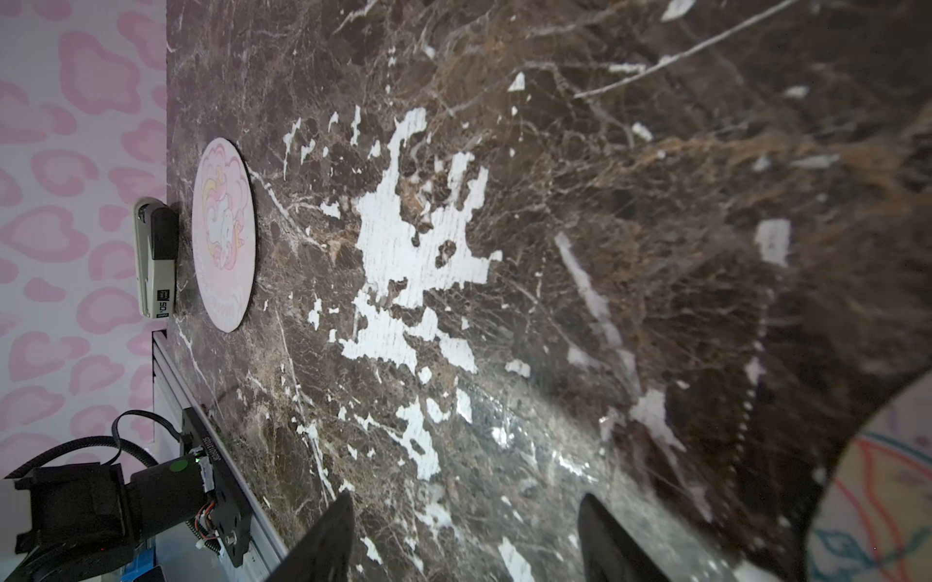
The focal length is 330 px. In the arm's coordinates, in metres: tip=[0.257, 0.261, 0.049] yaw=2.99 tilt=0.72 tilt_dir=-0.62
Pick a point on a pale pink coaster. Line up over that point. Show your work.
Pale pink coaster: pixel (221, 204)
Where the gripper would land: (541, 417)
Gap right in the picture ≈ -0.343 m
Gap up in the picture ≈ 0.090 m
Picture right, in the arm's axes = (cos(yaw), sin(yaw)) = (cos(2.99), sin(2.99)) = (-0.989, 0.151)
Picture up, in the arm's axes = (-sin(yaw), cos(yaw)) = (-0.151, -0.989)
Move = gap right * picture right + gap up * picture up = -0.343 * (-0.989, 0.151) + 0.090 * (-0.151, -0.989) = (0.326, -0.141) m
Goal = tip + move = (0.257, 0.261) + (0.326, -0.141) = (0.583, 0.120) m
Distance to move = sqrt(0.326^2 + (-0.141)^2) = 0.355 m
Lined up already (within 0.02 m)? 0.355 >= 0.02, so no
